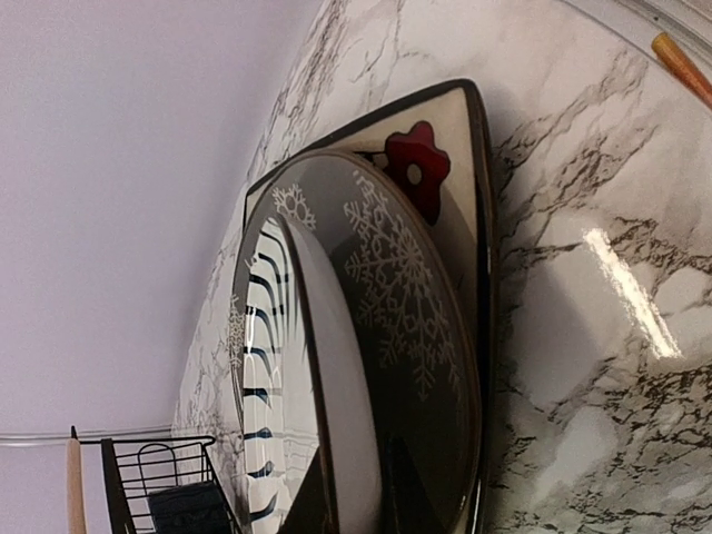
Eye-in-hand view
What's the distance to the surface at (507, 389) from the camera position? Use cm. 12.3 centimetres
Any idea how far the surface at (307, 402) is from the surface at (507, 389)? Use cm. 8.4 centimetres
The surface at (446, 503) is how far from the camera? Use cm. 10.1 centimetres
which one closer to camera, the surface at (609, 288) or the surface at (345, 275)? the surface at (609, 288)
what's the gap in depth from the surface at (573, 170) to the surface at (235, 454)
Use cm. 28.8 centimetres
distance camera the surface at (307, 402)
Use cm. 15.9 centimetres
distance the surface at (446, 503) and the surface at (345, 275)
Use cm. 10.3 centimetres
